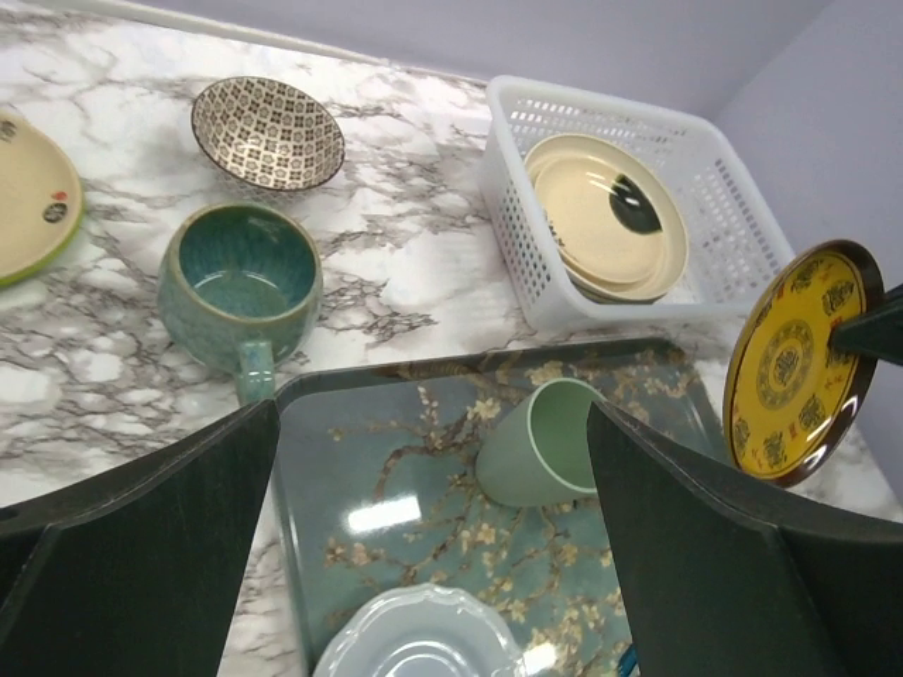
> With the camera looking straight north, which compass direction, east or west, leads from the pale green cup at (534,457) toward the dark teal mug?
West.
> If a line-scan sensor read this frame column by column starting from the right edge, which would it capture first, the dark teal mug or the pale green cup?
The pale green cup.
